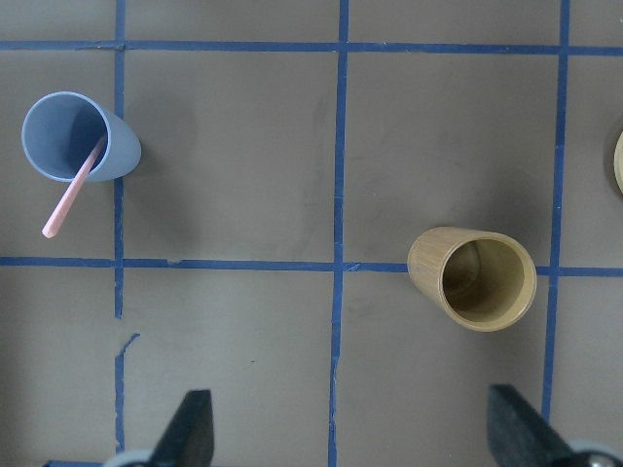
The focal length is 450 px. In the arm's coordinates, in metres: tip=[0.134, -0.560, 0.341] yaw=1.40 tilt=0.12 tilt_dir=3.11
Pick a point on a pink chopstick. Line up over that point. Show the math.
Pink chopstick: at (53, 226)
Where the gripper would land: (330, 286)
Error right in the image: about -0.190 m
Error up in the image: about 0.068 m
Image right, in the arm's axes = (cos(yaw), sin(yaw)) = (cos(1.40), sin(1.40)) = (0.170, 0.985)
Image up, in the arm's axes = (-sin(yaw), cos(yaw)) = (-0.985, 0.170)
Move = error right * image right + error up * image up = -0.190 * (0.170, 0.985) + 0.068 * (-0.985, 0.170) = (-0.099, -0.176) m
Target = tip + move = (0.134, -0.560) + (-0.099, -0.176) = (0.035, -0.736) m
Distance to move = sqrt((-0.099)^2 + (-0.176)^2) = 0.202 m
Lined up before the move (within 0.02 m)? 0.202 >= 0.02, so no
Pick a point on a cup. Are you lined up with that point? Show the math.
Cup: at (477, 272)
Where the gripper would land: (330, 286)
Error right in the image: about 0.155 m
Error up in the image: about 0.014 m
Image right, in the arm's axes = (cos(yaw), sin(yaw)) = (cos(1.40), sin(1.40)) = (0.170, 0.985)
Image up, in the arm's axes = (-sin(yaw), cos(yaw)) = (-0.985, 0.170)
Move = error right * image right + error up * image up = 0.155 * (0.170, 0.985) + 0.014 * (-0.985, 0.170) = (0.013, 0.155) m
Target = tip + move = (0.134, -0.560) + (0.013, 0.155) = (0.147, -0.405) m
Distance to move = sqrt(0.013^2 + 0.155^2) = 0.156 m
Lined up (within 0.02 m)? 0.156 >= 0.02, so no
